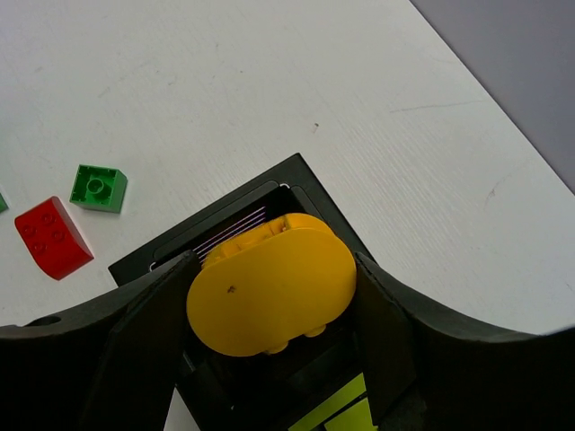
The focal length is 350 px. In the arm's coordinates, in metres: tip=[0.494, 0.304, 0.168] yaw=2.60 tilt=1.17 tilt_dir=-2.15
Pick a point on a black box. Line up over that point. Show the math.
Black box: pixel (207, 220)
Spot straight below the gripper: (272, 259)
Offset right in the image ≈ -0.030 m
Offset up in the image ≈ 0.021 m
Image right, in the arm's axes = (cos(yaw), sin(yaw)) = (cos(2.60), sin(2.60)) = (-0.857, 0.516)
Image up, in the arm's axes = (-sin(yaw), cos(yaw)) = (-0.516, -0.857)
Move = offset right × image right + offset up × image up = -0.030 × (-0.857, 0.516) + 0.021 × (-0.516, -0.857) = (0.015, -0.033) m
Goal = tip + move = (0.494, 0.304) + (0.015, -0.033) = (0.509, 0.271) m
Distance to move = √(0.015² + (-0.033)²) = 0.036 m
Lined up to begin with (within 0.02 m)? 0.036 ≥ 0.02, so no
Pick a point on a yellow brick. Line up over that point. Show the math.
Yellow brick: pixel (270, 291)
Spot straight below the gripper: (272, 259)
Offset right in the image ≈ -0.001 m
Offset up in the image ≈ -0.016 m
Image right, in the arm's axes = (cos(yaw), sin(yaw)) = (cos(2.60), sin(2.60)) = (-0.857, 0.516)
Image up, in the arm's axes = (-sin(yaw), cos(yaw)) = (-0.516, -0.857)
Move = offset right × image right + offset up × image up = -0.001 × (-0.857, 0.516) + (-0.016) × (-0.516, -0.857) = (0.009, 0.013) m
Goal = tip + move = (0.494, 0.304) + (0.009, 0.013) = (0.503, 0.317) m
Distance to move = √(0.009² + 0.013²) = 0.016 m
Lined up to begin with (within 0.02 m)? 0.016 < 0.02, so yes
